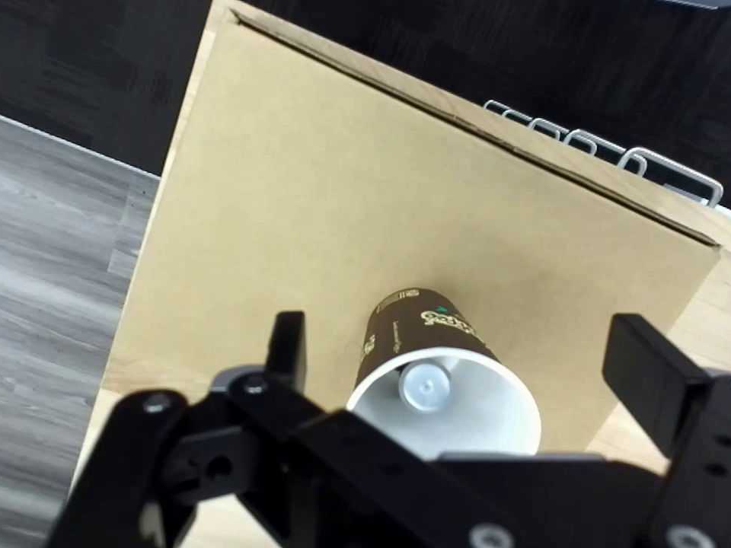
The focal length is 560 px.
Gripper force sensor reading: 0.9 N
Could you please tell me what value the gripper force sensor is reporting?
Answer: The gripper force sensor is reporting 0.9 N.
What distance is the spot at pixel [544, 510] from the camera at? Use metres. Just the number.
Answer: 0.085
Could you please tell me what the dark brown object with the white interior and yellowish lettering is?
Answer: A paper cup
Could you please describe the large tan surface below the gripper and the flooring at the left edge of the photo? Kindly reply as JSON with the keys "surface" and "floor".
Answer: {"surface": "plain tan cardboard", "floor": "grey wood-look flooring with a dark area"}
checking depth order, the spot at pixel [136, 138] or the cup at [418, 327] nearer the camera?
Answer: cup at [418, 327]
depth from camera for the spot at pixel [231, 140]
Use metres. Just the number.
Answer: 0.307
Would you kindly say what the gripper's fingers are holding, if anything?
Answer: Nothing; the fingers are open
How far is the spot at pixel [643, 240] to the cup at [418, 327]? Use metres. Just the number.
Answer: 0.160
